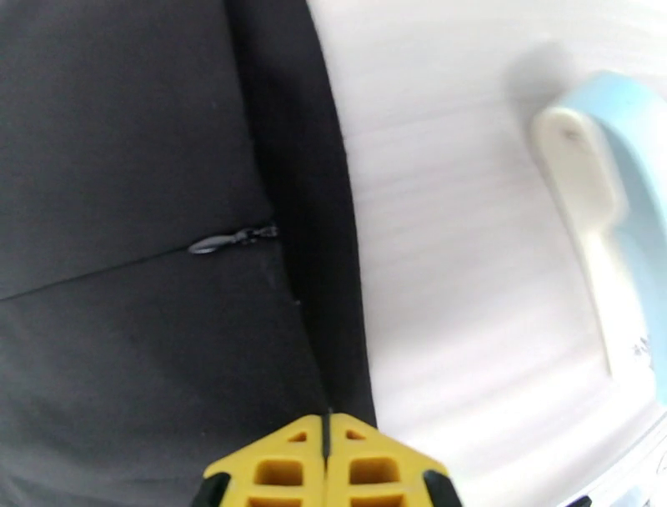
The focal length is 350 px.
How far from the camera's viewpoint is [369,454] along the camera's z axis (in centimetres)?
6.8

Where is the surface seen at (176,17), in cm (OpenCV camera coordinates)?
(-5.4, -8.4, 9.0)

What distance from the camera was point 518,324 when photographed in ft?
0.394

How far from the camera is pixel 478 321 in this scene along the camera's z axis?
119 millimetres

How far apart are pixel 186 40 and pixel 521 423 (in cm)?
20.9

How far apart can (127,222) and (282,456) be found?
8.9 cm

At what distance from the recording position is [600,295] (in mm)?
114

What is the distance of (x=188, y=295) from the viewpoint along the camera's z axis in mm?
111

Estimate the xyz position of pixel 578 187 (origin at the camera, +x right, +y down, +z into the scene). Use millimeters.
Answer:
(83, -24, 92)

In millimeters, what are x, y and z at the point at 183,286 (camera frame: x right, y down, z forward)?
(-49, 9, 110)

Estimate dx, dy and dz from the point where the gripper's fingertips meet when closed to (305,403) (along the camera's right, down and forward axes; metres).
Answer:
(-0.012, 0.004, 0.032)

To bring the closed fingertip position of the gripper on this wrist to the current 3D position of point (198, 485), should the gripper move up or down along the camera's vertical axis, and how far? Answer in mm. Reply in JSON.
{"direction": "down", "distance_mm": 60}

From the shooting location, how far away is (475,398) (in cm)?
12.6

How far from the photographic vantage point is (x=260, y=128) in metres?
0.101

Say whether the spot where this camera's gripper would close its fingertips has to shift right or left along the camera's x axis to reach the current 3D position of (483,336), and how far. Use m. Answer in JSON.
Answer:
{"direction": "right", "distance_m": 0.055}

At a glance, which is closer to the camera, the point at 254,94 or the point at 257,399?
the point at 254,94

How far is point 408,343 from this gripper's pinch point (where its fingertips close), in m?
0.043

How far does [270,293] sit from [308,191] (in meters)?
0.035

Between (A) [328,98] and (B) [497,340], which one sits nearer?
(A) [328,98]

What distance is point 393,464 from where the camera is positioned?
0.066 metres

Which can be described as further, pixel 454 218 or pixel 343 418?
pixel 454 218

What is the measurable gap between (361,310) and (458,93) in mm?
80

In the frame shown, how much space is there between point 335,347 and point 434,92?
9.1cm

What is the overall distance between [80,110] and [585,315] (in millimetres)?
224

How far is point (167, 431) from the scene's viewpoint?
0.405ft
